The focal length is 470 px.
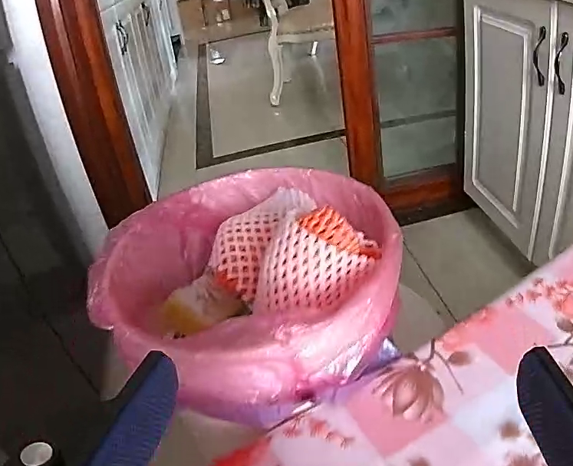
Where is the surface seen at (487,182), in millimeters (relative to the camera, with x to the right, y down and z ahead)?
(551, -141, 1217)

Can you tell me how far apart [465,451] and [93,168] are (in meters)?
1.171

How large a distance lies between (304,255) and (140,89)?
1.823 m

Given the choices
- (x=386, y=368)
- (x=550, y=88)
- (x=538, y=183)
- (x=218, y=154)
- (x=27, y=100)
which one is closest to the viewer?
(x=386, y=368)

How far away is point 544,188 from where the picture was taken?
94.4cm

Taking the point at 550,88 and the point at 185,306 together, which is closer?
the point at 185,306

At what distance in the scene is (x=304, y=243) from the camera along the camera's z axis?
1.022 feet

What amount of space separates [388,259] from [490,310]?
11.2 centimetres

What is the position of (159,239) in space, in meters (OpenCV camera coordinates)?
(-0.120, 0.006, 0.435)

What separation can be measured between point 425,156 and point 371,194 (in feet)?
3.958

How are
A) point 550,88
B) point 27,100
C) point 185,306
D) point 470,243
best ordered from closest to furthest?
point 185,306, point 550,88, point 27,100, point 470,243

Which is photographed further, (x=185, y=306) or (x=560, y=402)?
(x=185, y=306)

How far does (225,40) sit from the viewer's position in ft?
14.550

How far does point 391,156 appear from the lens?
58.71 inches

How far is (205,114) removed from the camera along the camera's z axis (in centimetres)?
268.6

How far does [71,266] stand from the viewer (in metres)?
1.133

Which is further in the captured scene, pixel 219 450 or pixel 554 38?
pixel 554 38

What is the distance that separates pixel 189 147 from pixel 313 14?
1.076 m

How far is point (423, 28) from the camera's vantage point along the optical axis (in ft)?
4.170

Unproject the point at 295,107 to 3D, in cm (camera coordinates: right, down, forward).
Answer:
(4.2, -68.6, 252.7)

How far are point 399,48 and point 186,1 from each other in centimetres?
457.8

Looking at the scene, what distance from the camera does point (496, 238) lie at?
133.1 centimetres

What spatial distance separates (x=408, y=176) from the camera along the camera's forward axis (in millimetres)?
1519
